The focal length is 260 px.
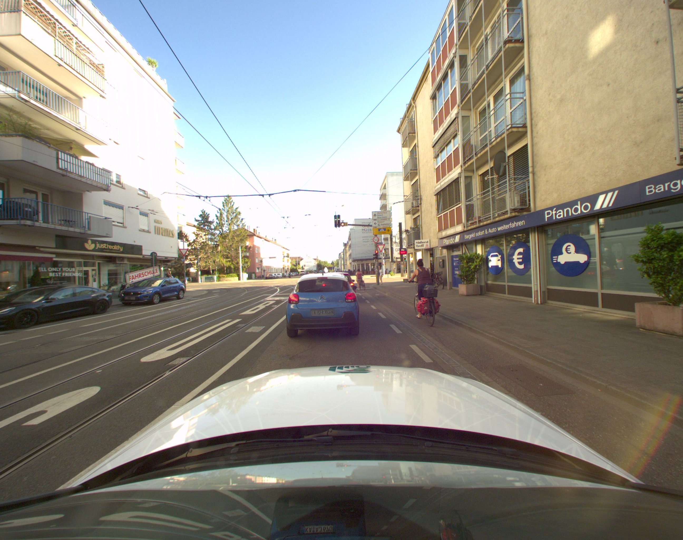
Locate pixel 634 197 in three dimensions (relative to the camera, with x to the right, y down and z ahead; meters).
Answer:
(5.81, -1.41, 5.16)

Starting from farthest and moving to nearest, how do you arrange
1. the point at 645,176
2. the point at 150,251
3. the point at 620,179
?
the point at 150,251 → the point at 620,179 → the point at 645,176

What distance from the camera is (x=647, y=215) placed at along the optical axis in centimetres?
731

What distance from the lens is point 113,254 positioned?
1736 cm

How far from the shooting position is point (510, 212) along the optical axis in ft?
28.0

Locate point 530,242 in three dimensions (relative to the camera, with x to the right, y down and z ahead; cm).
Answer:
(602, -84, 837)

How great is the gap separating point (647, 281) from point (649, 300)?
2.10 ft

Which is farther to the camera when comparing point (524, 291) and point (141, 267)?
point (141, 267)

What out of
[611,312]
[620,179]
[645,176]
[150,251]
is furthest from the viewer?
[150,251]

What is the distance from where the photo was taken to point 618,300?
600cm

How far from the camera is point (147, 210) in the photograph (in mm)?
20612

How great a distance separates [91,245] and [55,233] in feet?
7.76

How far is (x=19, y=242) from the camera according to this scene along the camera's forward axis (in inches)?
476

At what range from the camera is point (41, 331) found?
27.0ft

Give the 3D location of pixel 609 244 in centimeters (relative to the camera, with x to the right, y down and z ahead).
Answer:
(635, -58, 616)

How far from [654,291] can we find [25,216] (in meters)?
21.2

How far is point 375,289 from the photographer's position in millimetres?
19366

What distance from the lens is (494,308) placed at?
797cm

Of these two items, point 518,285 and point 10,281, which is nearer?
point 518,285

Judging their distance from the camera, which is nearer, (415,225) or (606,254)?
(606,254)

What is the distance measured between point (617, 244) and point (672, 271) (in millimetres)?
1667

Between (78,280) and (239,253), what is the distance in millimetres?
45281

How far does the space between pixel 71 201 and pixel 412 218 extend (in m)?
22.6
